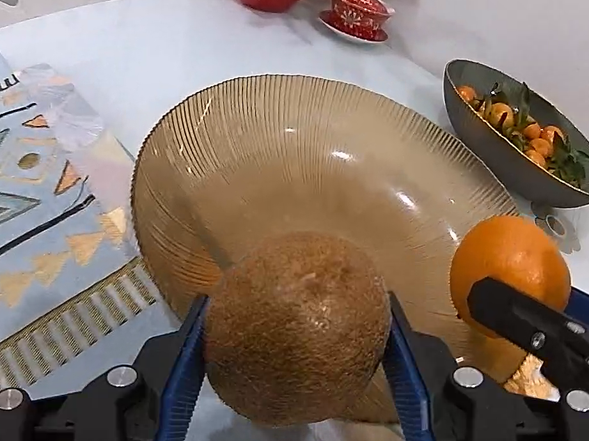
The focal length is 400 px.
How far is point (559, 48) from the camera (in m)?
0.457
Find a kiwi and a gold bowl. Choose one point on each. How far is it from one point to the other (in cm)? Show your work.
Kiwi: pixel (297, 321), depth ≈ 7.8 cm
Gold bowl: pixel (254, 160), depth ≈ 29.5 cm
Offset across the image ≈ 6.4 cm
Depth offset = 29.5 − 7.8 = 21.7 cm
Total distance = √(offset across the image² + depth offset²) = √(6.4² + 21.7²) = 22.6 cm
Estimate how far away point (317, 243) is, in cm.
9.2
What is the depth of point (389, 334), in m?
0.097
